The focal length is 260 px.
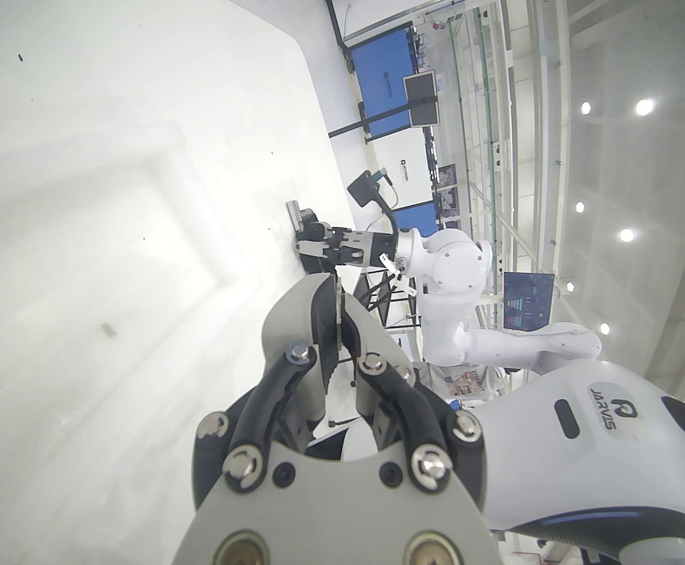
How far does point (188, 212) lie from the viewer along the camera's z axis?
9.91 inches

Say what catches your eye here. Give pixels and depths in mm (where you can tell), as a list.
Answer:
- lock (295, 212): 444 mm
- key (337, 326)

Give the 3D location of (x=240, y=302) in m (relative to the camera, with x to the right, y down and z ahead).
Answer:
(-0.118, 0.011, 0.306)

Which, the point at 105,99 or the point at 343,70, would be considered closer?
the point at 105,99

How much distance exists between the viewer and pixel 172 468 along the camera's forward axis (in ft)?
0.67

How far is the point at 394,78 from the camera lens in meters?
3.47

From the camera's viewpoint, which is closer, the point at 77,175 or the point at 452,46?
the point at 77,175

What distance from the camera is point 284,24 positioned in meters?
2.08

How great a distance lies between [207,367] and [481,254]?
37.4 centimetres

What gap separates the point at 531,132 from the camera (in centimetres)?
505.4

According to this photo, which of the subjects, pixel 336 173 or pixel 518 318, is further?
pixel 518 318

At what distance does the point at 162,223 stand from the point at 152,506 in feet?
0.77

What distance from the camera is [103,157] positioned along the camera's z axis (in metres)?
0.18

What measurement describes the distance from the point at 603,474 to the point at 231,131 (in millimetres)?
687

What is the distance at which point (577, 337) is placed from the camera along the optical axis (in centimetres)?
51.0

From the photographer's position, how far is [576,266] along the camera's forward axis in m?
4.71

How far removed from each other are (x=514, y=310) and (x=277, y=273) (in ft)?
18.23

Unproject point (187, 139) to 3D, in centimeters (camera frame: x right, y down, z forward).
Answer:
(-15.9, -16.2, 25.9)
